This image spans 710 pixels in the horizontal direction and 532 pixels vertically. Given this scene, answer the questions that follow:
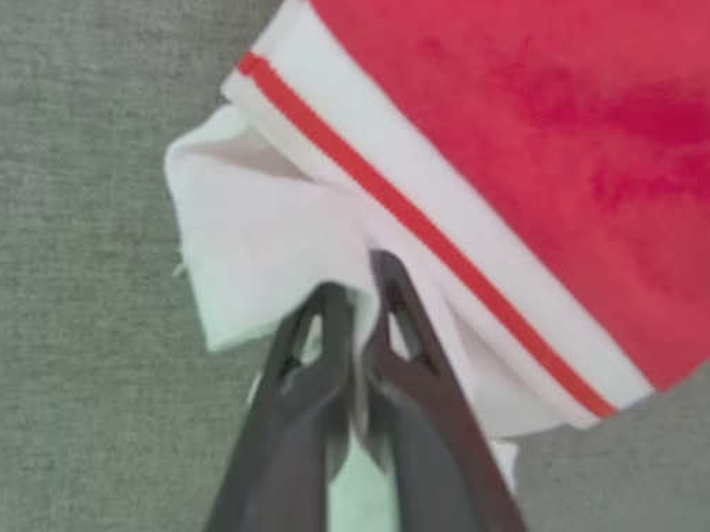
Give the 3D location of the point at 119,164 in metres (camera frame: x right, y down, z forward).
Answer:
(-0.039, -0.017, 0.113)

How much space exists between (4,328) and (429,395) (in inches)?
3.17

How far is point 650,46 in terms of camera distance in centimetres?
11.1

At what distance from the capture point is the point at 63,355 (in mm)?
123

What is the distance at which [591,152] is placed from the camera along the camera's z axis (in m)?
0.11

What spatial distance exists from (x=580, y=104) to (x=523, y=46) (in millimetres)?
14

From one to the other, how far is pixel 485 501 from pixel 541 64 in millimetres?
71

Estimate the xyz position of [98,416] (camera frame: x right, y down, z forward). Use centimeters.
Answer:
(-4.6, 2.7, 12.9)

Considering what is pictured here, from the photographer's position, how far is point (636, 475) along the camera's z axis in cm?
17.1

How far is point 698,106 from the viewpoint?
0.11 metres

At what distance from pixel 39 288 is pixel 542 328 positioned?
0.277 ft

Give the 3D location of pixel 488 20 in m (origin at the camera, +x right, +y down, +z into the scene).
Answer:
(0.021, -0.039, 0.104)

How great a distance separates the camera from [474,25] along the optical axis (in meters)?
0.10

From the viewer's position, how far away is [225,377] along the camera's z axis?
0.432ft

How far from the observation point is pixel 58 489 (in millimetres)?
132

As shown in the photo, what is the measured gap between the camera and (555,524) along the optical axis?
172 mm

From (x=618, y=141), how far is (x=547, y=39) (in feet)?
0.07
